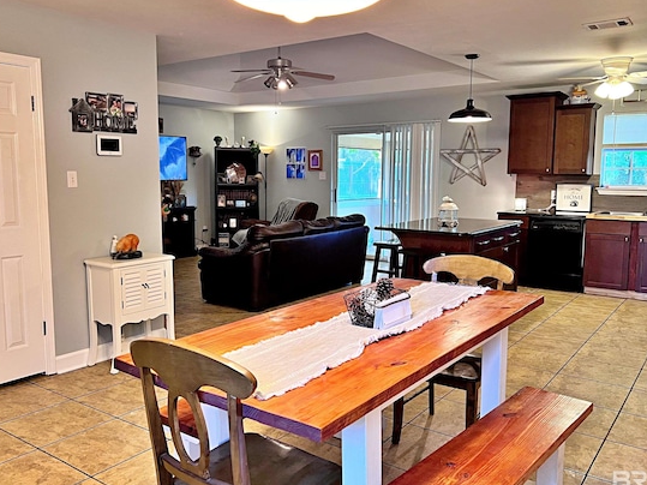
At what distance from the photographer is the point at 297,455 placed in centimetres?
178

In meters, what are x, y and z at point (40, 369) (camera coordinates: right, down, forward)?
(-1.87, 0.84, 3.64)

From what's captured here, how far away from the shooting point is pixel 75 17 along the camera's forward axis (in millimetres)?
3669

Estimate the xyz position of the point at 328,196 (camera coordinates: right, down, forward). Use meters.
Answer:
(0.07, -0.74, 8.92)

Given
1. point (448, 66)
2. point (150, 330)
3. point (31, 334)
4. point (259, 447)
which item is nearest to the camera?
point (259, 447)

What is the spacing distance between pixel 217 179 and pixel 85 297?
5250mm

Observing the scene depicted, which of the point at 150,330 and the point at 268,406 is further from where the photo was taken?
the point at 150,330

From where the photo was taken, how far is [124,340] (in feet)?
13.6

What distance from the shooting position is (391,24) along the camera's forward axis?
390cm

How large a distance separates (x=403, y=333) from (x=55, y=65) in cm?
295

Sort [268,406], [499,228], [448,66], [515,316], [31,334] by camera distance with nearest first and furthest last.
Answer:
1. [268,406]
2. [515,316]
3. [31,334]
4. [499,228]
5. [448,66]

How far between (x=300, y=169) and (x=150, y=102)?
200 inches

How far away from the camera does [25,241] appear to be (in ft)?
11.4

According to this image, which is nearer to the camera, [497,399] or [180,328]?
[497,399]

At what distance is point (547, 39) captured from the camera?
444cm

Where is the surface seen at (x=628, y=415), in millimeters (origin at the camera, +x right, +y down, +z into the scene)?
(1698, 966, 3156)

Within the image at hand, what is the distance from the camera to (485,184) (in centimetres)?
749

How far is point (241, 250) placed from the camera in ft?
17.2

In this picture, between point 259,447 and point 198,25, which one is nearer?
point 259,447

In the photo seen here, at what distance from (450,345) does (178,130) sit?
7608 mm

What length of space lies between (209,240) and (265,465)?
800 cm

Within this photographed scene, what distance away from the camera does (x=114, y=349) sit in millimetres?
3698

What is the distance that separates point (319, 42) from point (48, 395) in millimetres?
4478
